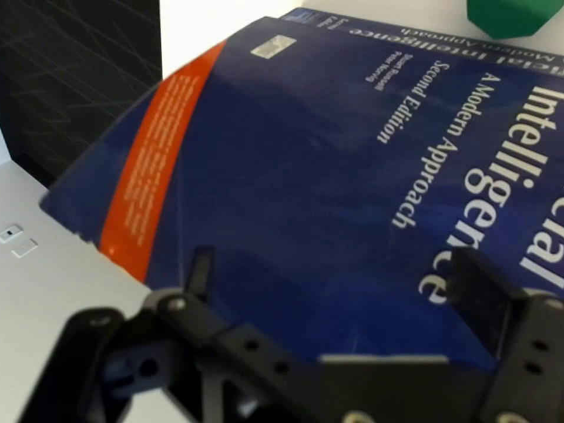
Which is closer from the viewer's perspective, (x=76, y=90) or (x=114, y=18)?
(x=114, y=18)

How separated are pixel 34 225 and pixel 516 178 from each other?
2.84 m

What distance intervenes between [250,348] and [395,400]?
0.03m

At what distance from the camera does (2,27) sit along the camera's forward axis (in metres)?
2.09

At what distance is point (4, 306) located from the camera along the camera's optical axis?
214.7 cm

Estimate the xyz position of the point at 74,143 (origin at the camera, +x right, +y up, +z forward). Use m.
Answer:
(-1.153, 0.382, 2.321)

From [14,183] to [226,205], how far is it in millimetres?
3059

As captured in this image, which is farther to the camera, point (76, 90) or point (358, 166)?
point (76, 90)

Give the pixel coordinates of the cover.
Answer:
(304, 177)

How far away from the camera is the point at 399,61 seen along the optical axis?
0.756ft

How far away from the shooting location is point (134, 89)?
179.8 cm

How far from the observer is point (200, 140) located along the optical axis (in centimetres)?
20.5

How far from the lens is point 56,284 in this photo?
228.5 cm

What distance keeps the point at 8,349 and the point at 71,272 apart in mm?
491

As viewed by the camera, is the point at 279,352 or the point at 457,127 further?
the point at 457,127

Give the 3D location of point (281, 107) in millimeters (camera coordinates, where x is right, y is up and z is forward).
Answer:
(-1, 51, 212)

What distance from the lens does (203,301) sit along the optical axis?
12.4cm

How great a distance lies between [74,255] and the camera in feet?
7.96
